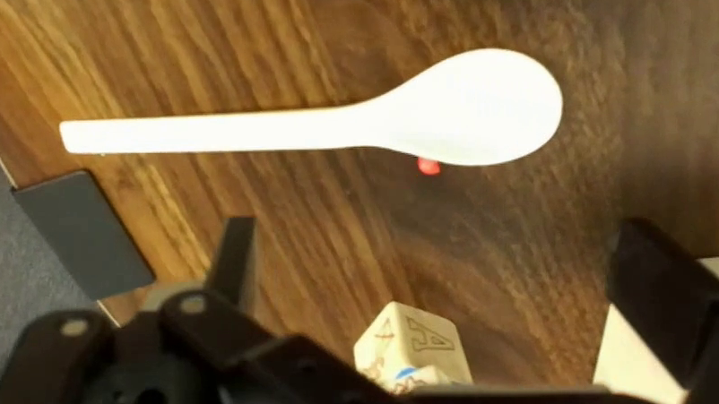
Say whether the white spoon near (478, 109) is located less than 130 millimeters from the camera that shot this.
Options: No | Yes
No
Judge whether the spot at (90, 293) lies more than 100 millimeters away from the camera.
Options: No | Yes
Yes
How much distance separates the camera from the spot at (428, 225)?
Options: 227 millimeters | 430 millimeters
227 millimeters
